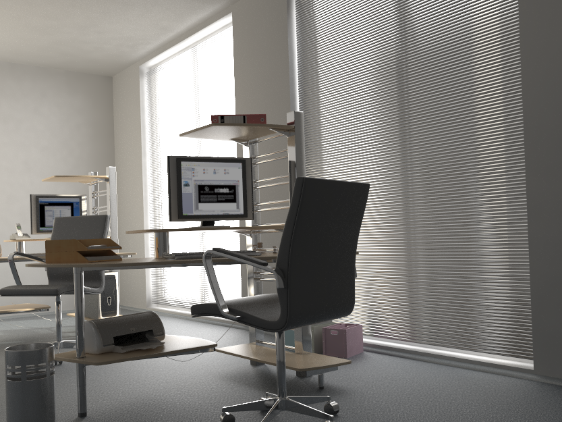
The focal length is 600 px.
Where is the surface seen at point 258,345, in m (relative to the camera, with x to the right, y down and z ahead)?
(-0.15, 0.86, 3.81)

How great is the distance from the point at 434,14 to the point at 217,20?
255 cm

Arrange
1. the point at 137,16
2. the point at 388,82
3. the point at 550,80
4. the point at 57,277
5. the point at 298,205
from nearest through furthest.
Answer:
the point at 298,205, the point at 550,80, the point at 388,82, the point at 57,277, the point at 137,16

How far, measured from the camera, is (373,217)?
4293 millimetres

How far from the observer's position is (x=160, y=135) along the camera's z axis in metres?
7.14

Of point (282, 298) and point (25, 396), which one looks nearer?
point (282, 298)

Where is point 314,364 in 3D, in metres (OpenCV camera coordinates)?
(0.18, 0.82, 3.18)

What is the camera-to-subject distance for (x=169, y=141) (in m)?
6.69

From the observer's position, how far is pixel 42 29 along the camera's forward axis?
600 centimetres

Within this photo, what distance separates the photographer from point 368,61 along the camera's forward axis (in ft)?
14.2

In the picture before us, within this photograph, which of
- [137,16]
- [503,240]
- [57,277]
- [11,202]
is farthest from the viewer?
[11,202]

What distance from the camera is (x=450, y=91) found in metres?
3.79

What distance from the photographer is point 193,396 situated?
3115mm

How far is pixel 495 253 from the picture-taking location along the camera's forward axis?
3536mm

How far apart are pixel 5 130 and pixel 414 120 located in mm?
5037

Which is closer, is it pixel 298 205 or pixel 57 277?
pixel 298 205

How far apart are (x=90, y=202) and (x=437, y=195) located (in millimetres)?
3725

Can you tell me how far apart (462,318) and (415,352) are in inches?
16.1

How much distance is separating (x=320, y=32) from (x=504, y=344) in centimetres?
269

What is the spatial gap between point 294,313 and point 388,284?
200cm

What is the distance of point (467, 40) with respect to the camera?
3692mm

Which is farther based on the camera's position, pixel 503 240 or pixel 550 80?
pixel 503 240

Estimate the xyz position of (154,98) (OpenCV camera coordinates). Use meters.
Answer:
(-1.48, -1.32, 7.02)
